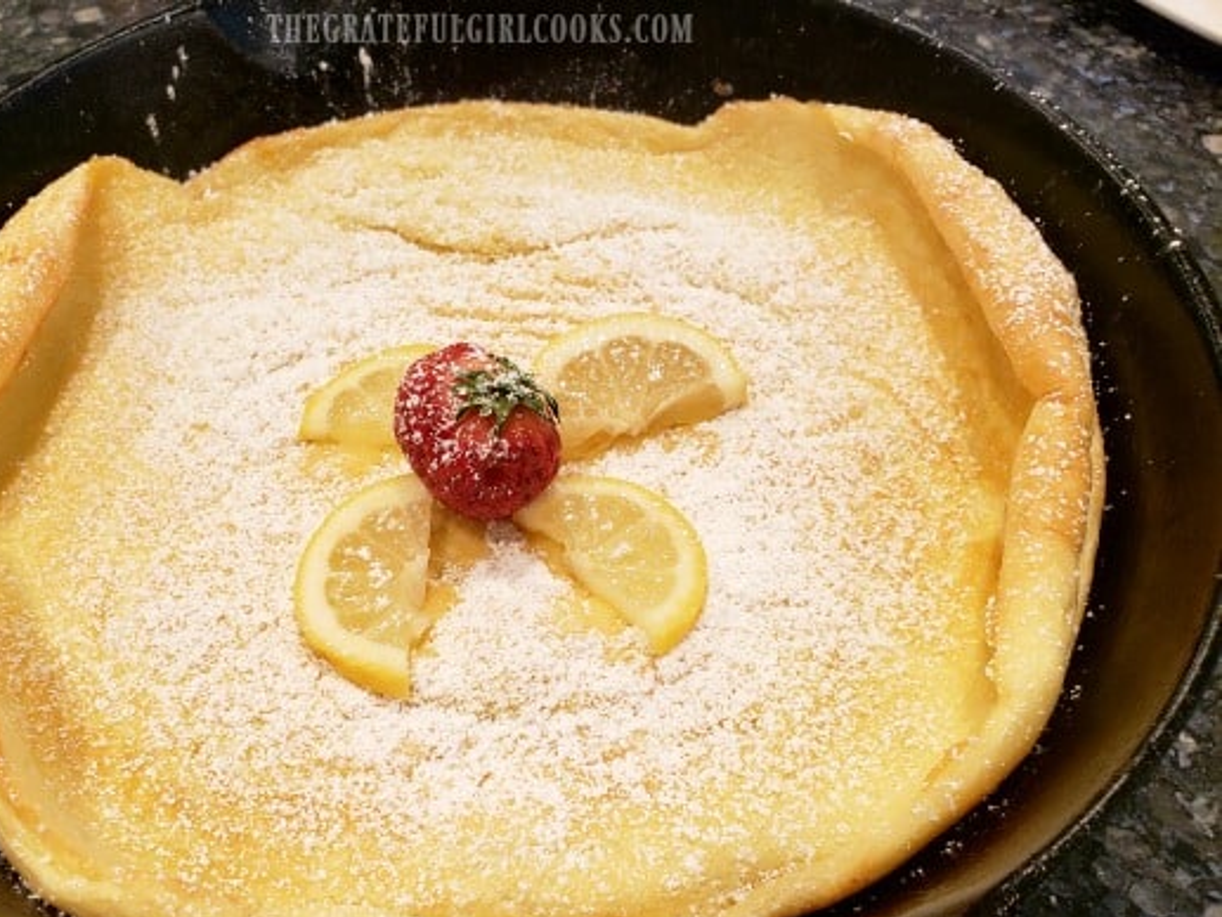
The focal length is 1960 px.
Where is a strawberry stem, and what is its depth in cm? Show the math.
Pixel: (502, 393)
Opposite edges: (455, 386), (559, 407)
Apparent span = √((559 - 455)² + (407 - 386)²) = 106 px
True span ≈ 2.3 cm
Depth = focal length × true span / apparent span = 1960 × 2.3 / 106 = 42.5 cm
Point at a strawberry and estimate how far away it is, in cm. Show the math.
Pixel: (476, 431)
Opposite edges: (417, 360), (533, 497)
Apparent span = √((533 - 417)² + (497 - 360)²) = 180 px
True span ≈ 3.8 cm
Depth = focal length × true span / apparent span = 1960 × 3.8 / 180 = 41.4 cm
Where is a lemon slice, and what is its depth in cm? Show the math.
Pixel: (367, 584)
Opposite edges: (353, 681), (384, 480)
Apparent span = √((384 - 353)² + (681 - 480)²) = 203 px
True span ≈ 4.3 cm
Depth = focal length × true span / apparent span = 1960 × 4.3 / 203 = 41.5 cm
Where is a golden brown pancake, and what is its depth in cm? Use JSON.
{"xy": [521, 714], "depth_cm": 40.6}
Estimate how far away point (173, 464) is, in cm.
46.0
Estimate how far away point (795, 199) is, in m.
0.508
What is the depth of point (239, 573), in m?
0.436
